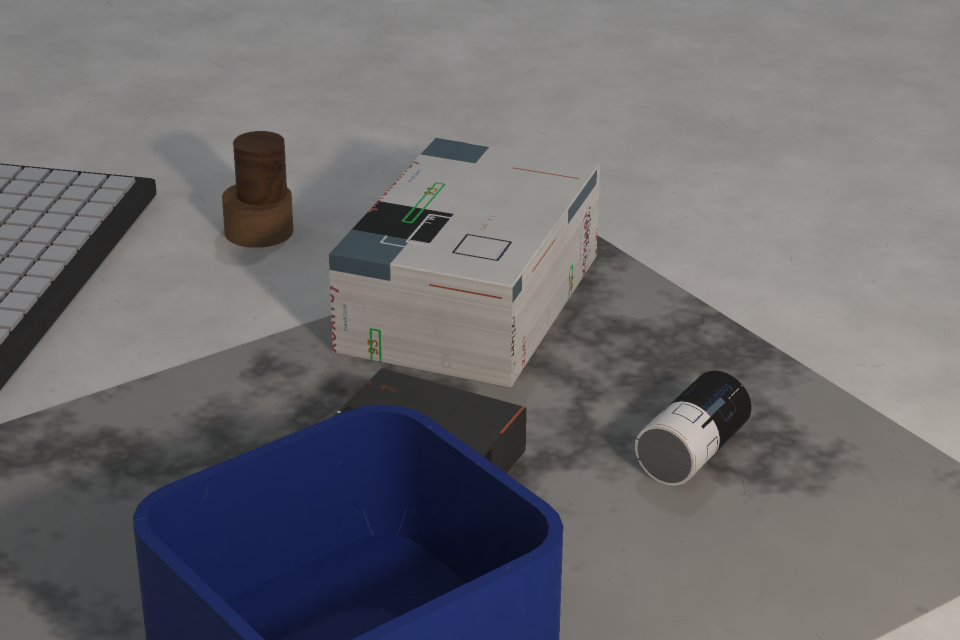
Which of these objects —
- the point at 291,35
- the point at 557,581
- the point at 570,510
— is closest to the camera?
the point at 557,581

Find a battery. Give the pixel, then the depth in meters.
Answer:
(693, 428), 0.887 meters

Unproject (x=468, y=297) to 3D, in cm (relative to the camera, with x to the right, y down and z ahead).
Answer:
(-0.6, -1.2, 95.4)

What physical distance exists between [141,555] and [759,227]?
0.519m

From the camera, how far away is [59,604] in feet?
2.682

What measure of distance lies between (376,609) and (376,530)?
0.054 metres

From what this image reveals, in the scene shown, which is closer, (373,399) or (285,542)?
(285,542)

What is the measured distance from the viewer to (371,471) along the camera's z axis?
2.752 ft

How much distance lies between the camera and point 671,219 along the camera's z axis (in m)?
1.144

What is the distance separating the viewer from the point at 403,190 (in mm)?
1035

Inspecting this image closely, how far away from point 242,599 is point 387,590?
6.4 cm

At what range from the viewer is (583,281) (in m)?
1.073

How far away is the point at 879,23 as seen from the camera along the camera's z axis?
143.3 centimetres

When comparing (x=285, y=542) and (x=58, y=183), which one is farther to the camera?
(x=58, y=183)

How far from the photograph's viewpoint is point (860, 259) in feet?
3.610

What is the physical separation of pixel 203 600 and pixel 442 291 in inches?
11.43

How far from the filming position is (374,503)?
33.38 inches

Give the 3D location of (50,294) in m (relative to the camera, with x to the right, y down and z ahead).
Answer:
(-0.240, -0.014, 1.031)
